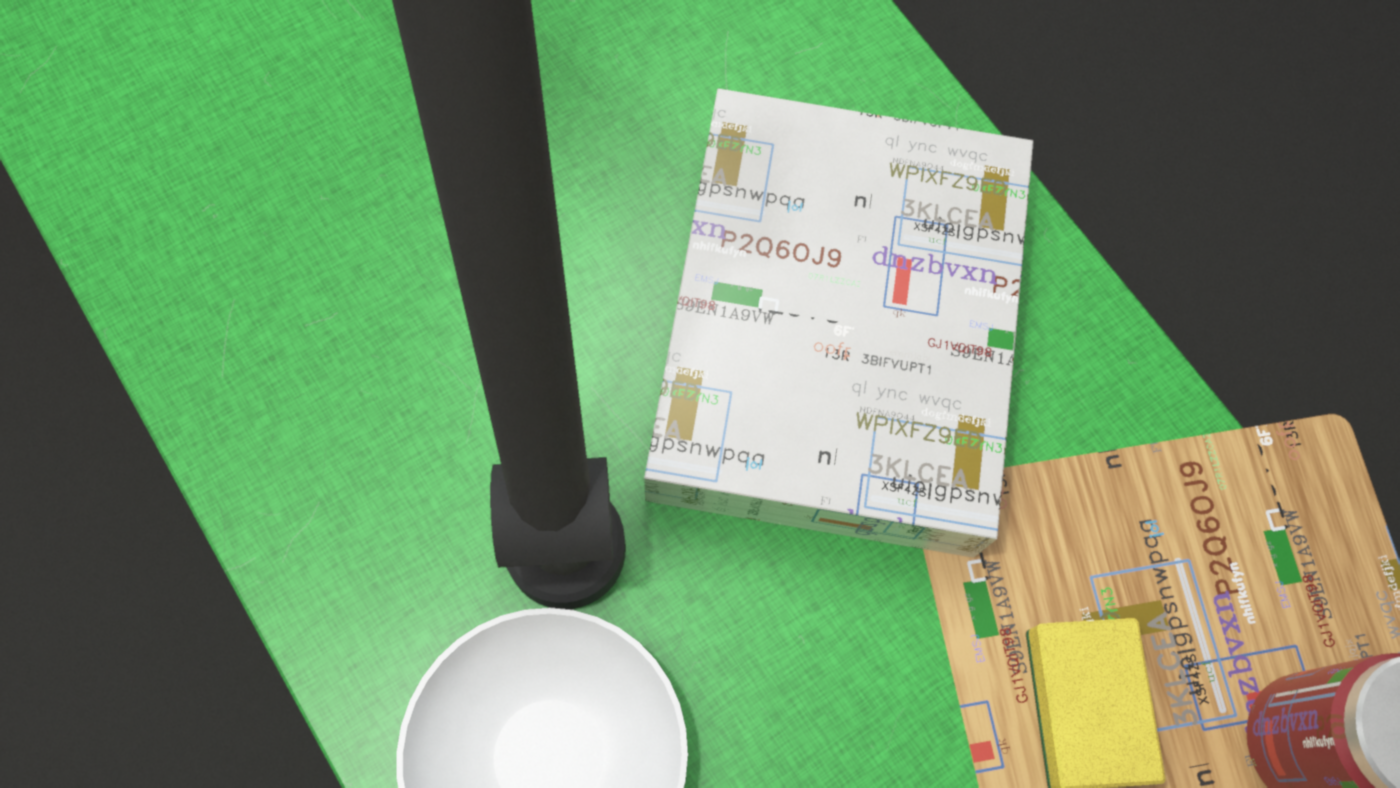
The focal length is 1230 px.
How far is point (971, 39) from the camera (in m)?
1.64
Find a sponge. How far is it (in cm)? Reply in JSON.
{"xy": [1094, 704], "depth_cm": 70.7}
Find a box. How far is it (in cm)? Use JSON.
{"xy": [845, 326], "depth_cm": 74.5}
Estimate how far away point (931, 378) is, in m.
0.74
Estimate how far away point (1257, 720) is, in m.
0.71
